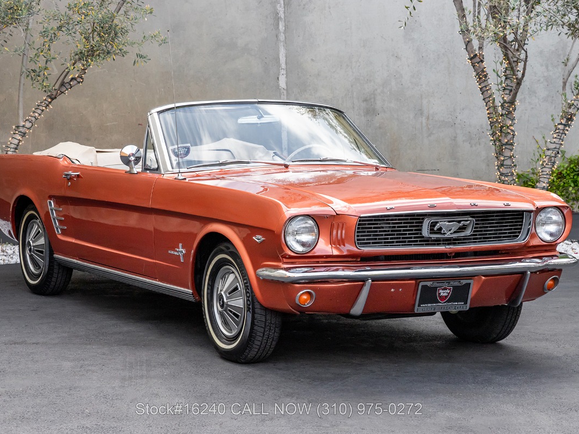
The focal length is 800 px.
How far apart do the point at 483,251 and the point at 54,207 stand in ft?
11.2

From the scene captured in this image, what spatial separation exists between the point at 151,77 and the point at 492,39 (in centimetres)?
660

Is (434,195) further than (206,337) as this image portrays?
No

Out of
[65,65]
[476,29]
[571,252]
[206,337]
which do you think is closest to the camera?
[206,337]

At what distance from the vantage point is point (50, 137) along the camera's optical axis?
12903 millimetres

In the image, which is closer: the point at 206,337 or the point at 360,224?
the point at 360,224

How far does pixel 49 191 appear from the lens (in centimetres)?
617

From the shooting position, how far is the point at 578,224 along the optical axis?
11.7 m

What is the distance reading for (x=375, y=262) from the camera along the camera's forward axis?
3985mm

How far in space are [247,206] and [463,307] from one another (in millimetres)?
1231

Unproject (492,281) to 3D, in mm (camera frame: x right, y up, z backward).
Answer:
(1052, -333, -4143)

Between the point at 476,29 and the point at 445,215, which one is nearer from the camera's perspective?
the point at 445,215

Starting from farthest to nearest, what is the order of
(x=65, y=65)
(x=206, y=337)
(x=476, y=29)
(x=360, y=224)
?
1. (x=65, y=65)
2. (x=476, y=29)
3. (x=206, y=337)
4. (x=360, y=224)

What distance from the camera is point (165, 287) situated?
490 centimetres

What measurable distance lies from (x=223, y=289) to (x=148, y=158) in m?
1.24

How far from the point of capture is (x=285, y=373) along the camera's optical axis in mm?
4199

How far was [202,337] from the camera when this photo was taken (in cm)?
505

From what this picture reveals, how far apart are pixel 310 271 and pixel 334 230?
0.79ft

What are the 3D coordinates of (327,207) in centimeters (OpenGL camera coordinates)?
(19, 5, -389)

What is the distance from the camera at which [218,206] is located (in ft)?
14.1

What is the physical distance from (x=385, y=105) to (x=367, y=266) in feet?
32.0

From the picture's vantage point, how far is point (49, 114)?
12.9 m

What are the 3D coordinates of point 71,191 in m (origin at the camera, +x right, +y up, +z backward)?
(-1.60, 0.19, -5.84)
